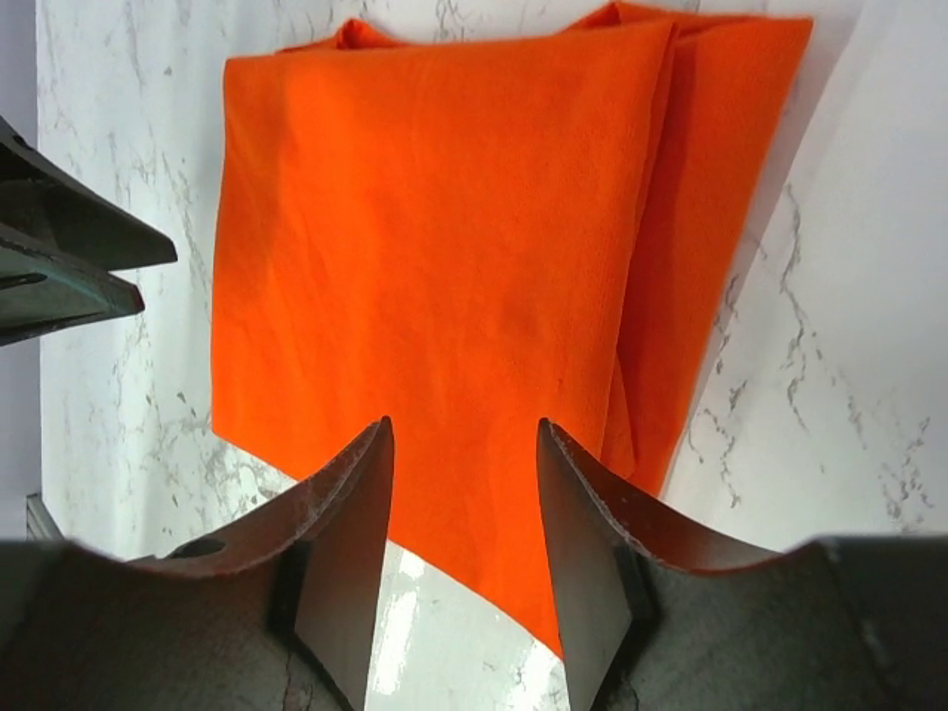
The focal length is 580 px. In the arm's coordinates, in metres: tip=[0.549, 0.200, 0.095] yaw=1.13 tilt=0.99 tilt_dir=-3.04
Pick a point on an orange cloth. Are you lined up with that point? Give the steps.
Orange cloth: pixel (433, 206)
Spot straight below the gripper: (571, 408)
Offset right in the picture ≈ -0.053 m
Offset up in the picture ≈ 0.072 m
Picture right, in the arm's axes = (cos(yaw), sin(yaw)) = (cos(1.13), sin(1.13)) = (0.427, 0.904)
Picture up, in the arm's axes = (-sin(yaw), cos(yaw)) = (-0.904, 0.427)
Move = offset right × picture right + offset up × picture up = -0.053 × (0.427, 0.904) + 0.072 × (-0.904, 0.427) = (-0.088, -0.017) m
New position = tip + move = (0.549, 0.200) + (-0.088, -0.017) = (0.461, 0.183) m
Length of the move = √((-0.088)² + (-0.017)²) = 0.090 m
Lined up (within 0.02 m)? 0.090 ≥ 0.02, so no
